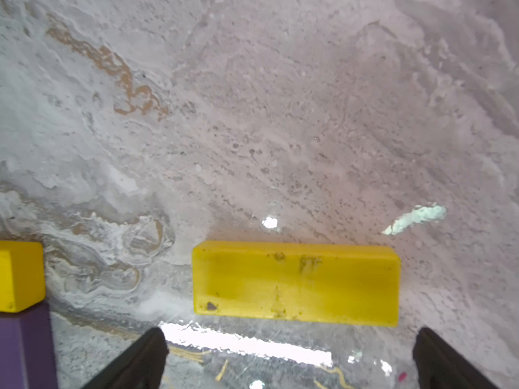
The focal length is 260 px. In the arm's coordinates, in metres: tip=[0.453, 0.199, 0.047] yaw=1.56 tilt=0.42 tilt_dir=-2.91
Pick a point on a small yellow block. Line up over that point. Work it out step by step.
Small yellow block: at (296, 283)
Spot straight below the gripper: (292, 318)
Gap right in the image: about 0.002 m
Gap up in the image: about 0.015 m
Image right, in the arm's axes = (cos(yaw), sin(yaw)) = (cos(1.56), sin(1.56)) = (0.011, 1.000)
Image up, in the arm's axes = (-sin(yaw), cos(yaw)) = (-1.000, 0.011)
Move = gap right * image right + gap up * image up = 0.002 * (0.011, 1.000) + 0.015 * (-1.000, 0.011) = (-0.015, 0.002) m
New position = tip + move = (0.453, 0.199) + (-0.015, 0.002) = (0.438, 0.201) m
Distance to move = sqrt((-0.015)^2 + 0.002^2) = 0.015 m
Already lined up (within 0.02 m)? 0.015 < 0.02, so yes
